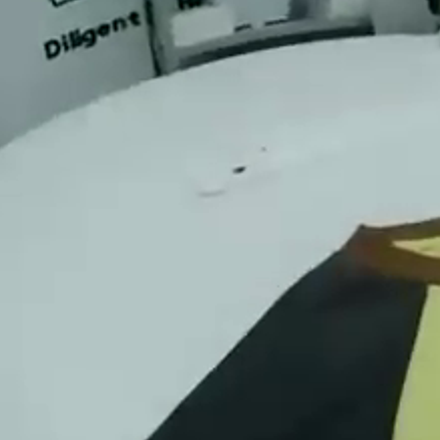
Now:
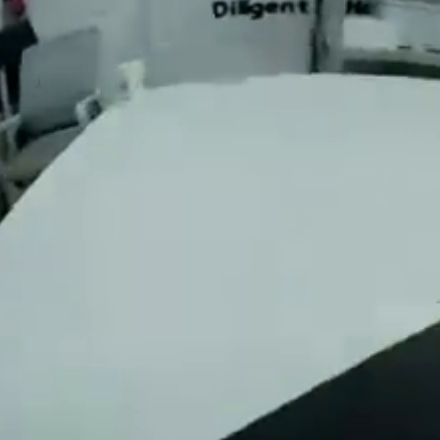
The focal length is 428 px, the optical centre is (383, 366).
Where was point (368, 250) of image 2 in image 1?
[34, 375]
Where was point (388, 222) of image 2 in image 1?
[71, 309]
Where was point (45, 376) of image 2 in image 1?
out of view
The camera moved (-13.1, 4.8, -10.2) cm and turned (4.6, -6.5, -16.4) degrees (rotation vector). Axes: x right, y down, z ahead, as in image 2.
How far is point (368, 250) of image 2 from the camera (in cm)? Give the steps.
Same point in image 1: (34, 375)
Lens distortion: too large to triangulate
Depth: about 26.9 cm
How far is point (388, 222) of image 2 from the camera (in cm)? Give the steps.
Same point in image 1: (71, 309)
Lens distortion: too large to triangulate
Depth: about 29.8 cm
